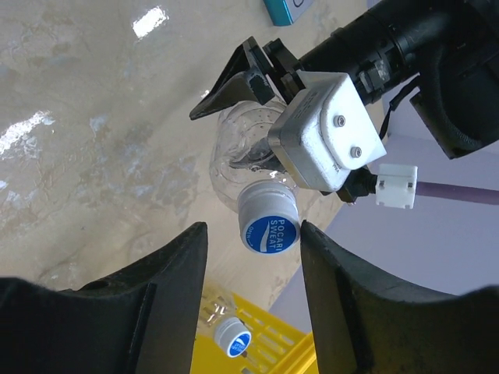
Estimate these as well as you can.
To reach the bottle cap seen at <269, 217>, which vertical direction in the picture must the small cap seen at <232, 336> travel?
up
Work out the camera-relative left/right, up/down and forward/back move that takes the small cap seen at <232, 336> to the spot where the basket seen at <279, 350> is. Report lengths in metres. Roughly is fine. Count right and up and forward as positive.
[0.05, -0.06, 0.08]
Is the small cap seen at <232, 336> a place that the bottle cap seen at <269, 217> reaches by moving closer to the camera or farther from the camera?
farther
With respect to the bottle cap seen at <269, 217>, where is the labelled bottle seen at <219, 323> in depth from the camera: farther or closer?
farther
